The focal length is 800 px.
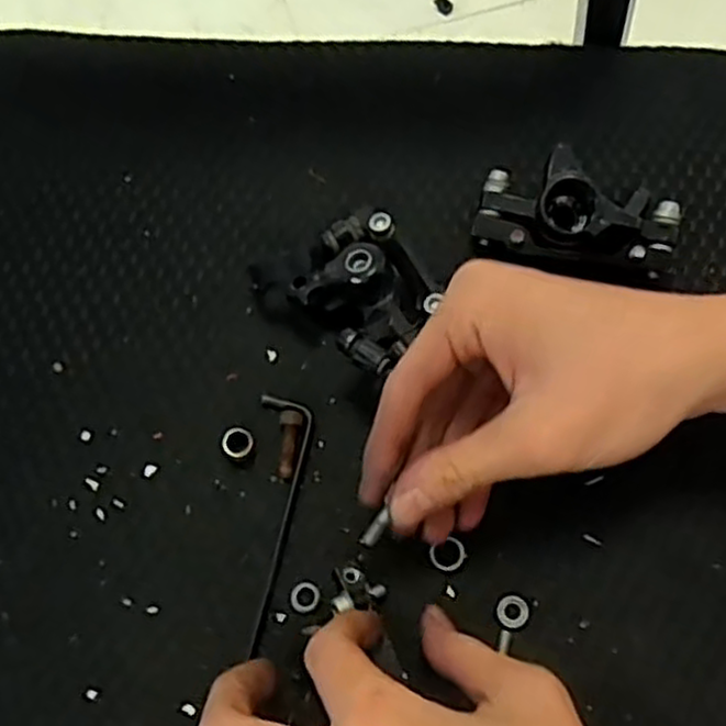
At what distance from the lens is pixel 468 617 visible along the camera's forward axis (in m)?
0.311

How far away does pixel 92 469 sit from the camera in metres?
0.337

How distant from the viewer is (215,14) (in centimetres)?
94.7

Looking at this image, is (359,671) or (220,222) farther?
(220,222)

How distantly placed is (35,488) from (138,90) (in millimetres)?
200

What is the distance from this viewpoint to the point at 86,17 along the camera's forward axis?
0.947m

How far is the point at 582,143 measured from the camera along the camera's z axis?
0.369 metres

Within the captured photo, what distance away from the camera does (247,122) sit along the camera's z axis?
0.386 metres

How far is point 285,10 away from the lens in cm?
98.1

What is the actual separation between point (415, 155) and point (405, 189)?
17mm

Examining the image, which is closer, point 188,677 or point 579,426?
point 579,426

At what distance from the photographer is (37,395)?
1.144 feet

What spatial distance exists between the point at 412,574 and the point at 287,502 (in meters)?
0.059

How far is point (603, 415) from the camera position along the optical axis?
0.831ft

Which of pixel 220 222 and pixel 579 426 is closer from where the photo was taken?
pixel 579 426

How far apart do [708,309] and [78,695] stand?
0.269 metres

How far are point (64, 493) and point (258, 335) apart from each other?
0.105m

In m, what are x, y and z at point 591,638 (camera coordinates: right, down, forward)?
(0.088, 0.106, 0.304)

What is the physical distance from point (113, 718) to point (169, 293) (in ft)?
0.575

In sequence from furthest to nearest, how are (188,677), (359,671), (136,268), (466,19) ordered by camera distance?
(466,19) > (136,268) > (188,677) > (359,671)

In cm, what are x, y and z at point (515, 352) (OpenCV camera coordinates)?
(5.1, -0.4, 26.6)

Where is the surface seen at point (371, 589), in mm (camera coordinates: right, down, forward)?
(4, 89, 311)

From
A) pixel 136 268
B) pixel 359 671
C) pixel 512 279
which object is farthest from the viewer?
pixel 136 268
